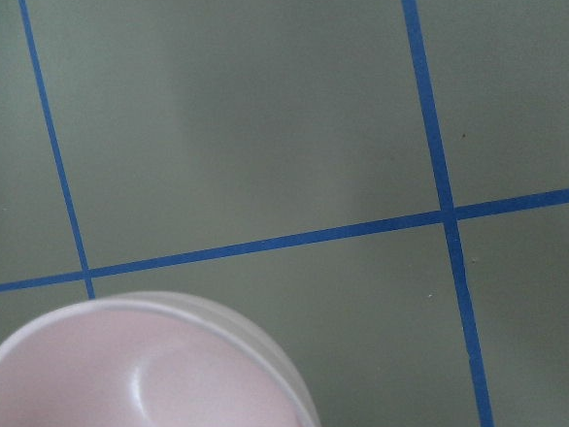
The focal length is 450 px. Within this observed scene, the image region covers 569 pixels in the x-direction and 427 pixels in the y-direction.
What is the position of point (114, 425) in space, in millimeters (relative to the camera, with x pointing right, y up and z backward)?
(-75, -93, -196)

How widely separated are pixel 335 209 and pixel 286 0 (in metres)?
0.180

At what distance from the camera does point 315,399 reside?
0.409m

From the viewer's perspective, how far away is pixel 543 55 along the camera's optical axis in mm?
309

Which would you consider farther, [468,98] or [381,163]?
[381,163]

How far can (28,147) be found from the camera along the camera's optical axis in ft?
1.703

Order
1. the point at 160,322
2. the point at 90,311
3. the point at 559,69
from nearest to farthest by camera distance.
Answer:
the point at 90,311, the point at 160,322, the point at 559,69

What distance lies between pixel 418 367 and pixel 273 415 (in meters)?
0.216

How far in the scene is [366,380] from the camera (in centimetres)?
38.7

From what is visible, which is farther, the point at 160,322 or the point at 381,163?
the point at 381,163

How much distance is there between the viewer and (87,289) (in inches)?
20.02

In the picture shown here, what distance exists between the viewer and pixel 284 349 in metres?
0.415

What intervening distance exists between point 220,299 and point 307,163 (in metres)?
0.160

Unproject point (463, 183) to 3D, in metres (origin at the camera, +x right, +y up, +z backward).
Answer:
(0.135, 0.022, -0.339)

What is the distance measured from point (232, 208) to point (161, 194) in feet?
0.269

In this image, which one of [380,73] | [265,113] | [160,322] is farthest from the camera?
[265,113]

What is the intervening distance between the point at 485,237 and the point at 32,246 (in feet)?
1.629

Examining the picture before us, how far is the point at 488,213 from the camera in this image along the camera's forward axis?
0.334 meters

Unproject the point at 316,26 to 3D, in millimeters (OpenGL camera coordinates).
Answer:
(26, 154, -369)

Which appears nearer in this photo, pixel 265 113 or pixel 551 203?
pixel 551 203

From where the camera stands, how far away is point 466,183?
338 millimetres

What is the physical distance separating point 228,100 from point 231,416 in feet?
0.947

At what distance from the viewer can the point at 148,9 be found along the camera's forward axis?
432 mm
